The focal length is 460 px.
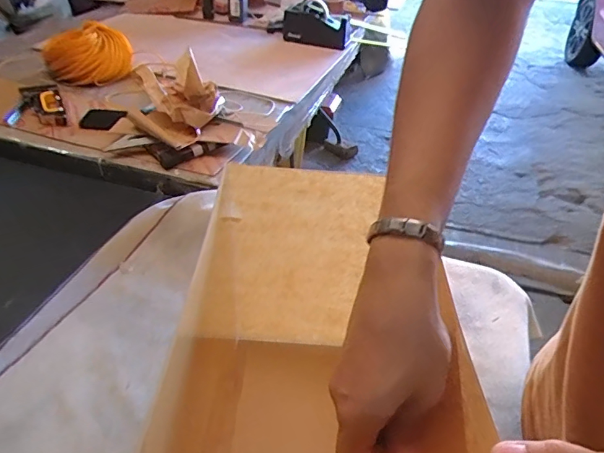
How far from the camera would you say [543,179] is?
2.542 metres

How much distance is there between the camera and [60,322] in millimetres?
586

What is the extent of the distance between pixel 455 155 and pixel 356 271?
0.239 meters

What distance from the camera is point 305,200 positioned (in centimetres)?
44.9

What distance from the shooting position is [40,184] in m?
0.873

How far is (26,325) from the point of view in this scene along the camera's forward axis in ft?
1.897

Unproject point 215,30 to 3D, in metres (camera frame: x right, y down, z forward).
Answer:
(-0.295, -0.665, 1.572)

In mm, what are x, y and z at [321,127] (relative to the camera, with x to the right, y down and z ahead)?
(105, -537, 2505)

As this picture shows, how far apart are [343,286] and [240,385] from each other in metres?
0.166

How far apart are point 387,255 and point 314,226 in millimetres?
201

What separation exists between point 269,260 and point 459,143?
262 mm

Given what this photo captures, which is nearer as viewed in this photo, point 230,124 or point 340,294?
point 340,294

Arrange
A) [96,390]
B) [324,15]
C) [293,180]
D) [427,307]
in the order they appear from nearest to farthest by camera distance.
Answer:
[427,307] < [293,180] < [96,390] < [324,15]

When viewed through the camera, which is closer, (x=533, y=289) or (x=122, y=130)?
(x=122, y=130)

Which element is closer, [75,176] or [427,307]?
[427,307]

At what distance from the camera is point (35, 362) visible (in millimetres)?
540

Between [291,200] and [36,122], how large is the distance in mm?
758

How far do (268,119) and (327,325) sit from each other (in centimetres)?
58.1

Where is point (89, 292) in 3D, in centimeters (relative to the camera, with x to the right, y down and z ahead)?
(-28.7, 8.9, 62.6)

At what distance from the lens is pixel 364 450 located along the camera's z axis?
283 millimetres

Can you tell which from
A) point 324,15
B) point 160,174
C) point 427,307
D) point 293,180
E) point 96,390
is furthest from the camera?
point 324,15

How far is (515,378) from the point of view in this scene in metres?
0.550

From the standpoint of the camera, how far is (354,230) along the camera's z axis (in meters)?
0.467
